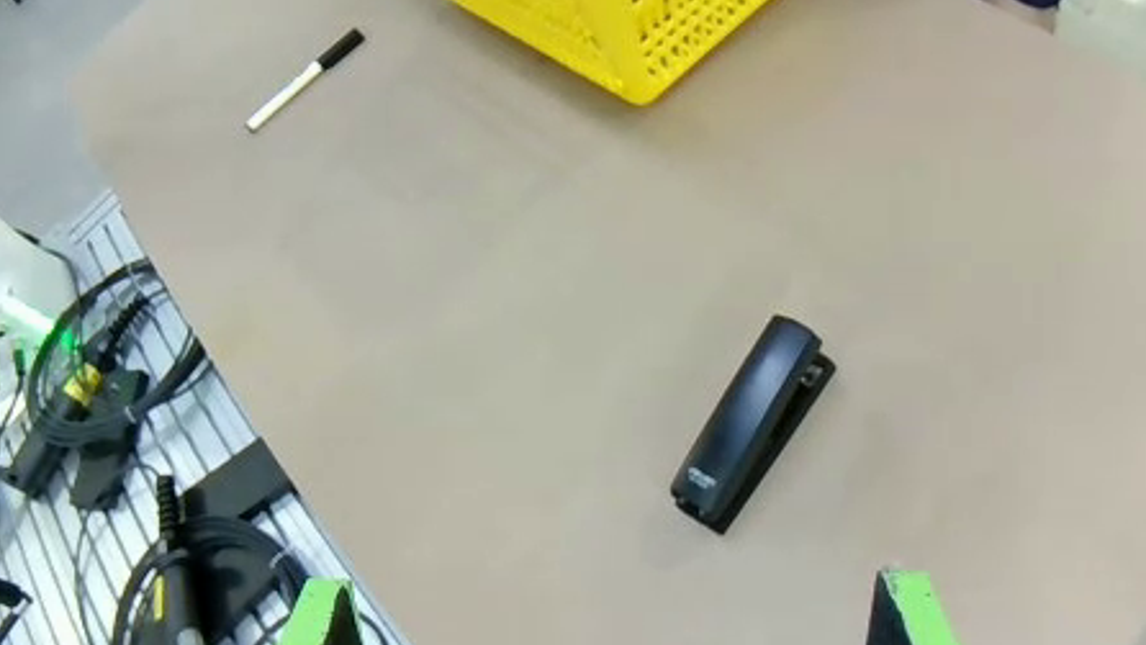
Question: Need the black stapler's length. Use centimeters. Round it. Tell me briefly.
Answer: The physical length of the black stapler comes to roughly 12 cm.

